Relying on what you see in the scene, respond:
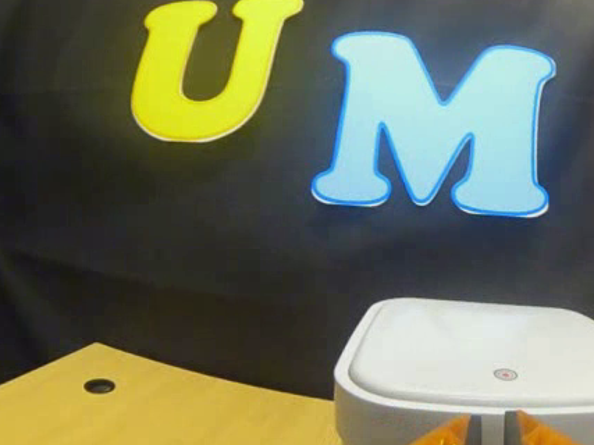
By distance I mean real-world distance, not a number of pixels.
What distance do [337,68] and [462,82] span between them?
190 mm

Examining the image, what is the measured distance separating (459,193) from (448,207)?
2.8 centimetres

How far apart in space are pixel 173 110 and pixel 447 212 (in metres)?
0.477

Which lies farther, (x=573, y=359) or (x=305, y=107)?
(x=305, y=107)

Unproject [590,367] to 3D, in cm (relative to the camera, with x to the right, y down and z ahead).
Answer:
(17.0, 10.5, 21.2)

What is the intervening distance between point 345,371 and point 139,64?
0.691 m

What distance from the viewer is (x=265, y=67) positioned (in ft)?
2.176

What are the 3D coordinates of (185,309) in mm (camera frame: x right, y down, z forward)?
(-199, 158, 728)

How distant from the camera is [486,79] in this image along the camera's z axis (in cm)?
56.9

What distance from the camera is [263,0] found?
0.664m

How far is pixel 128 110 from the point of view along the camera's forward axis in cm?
72.0

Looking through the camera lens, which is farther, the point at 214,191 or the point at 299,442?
the point at 214,191

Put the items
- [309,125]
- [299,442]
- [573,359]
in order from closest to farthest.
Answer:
1. [573,359]
2. [299,442]
3. [309,125]

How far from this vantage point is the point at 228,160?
2.246 ft

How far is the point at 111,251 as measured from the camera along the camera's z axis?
29.72 inches

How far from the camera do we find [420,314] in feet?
1.146

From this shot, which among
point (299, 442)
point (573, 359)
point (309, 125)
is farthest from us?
point (309, 125)

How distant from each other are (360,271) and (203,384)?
0.342 m

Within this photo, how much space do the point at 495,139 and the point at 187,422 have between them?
639 mm

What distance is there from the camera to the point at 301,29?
0.651m

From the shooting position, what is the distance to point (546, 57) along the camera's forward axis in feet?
1.785

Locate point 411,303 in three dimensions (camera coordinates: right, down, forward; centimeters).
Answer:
(9.9, 8.3, 38.0)
